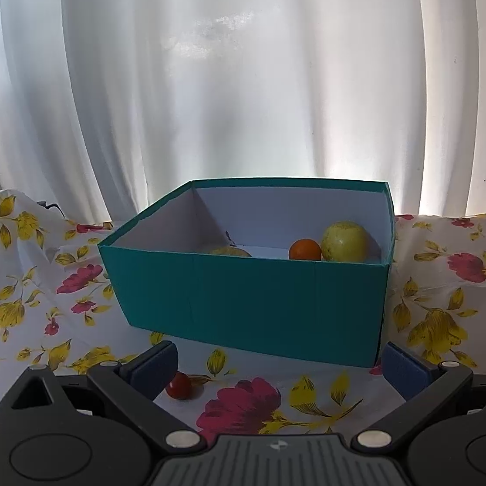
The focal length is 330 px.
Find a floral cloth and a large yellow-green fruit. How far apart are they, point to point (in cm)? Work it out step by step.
Floral cloth: pixel (18, 285), depth ≈ 41.6 cm
Large yellow-green fruit: pixel (345, 240), depth ≈ 38.5 cm
Gap across the image ≈ 52.0 cm
Depth gap = 41.6 - 38.5 = 3.1 cm
Distance = sqrt(gap across the image^2 + depth gap^2) = sqrt(52.0^2 + 3.1^2) = 52.1 cm
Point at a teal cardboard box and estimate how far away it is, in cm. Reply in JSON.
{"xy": [265, 303], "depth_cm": 26.9}
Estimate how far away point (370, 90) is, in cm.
42.8
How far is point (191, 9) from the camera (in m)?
0.372
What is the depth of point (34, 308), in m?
0.383
